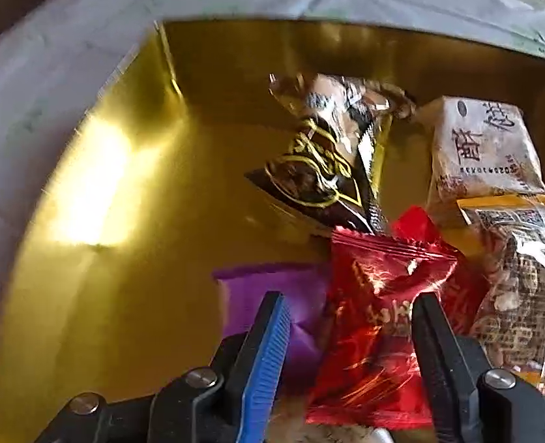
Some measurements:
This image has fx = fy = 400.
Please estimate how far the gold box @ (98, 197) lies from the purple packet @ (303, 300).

They're about 126 mm apart.

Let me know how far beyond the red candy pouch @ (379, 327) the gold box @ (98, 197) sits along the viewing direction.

It's 75 mm deeper.

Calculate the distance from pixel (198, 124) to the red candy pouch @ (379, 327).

Straight line: 172 mm.

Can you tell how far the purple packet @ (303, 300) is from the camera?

Around 153 mm.

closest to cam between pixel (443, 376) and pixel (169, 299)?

The nearer one is pixel (443, 376).

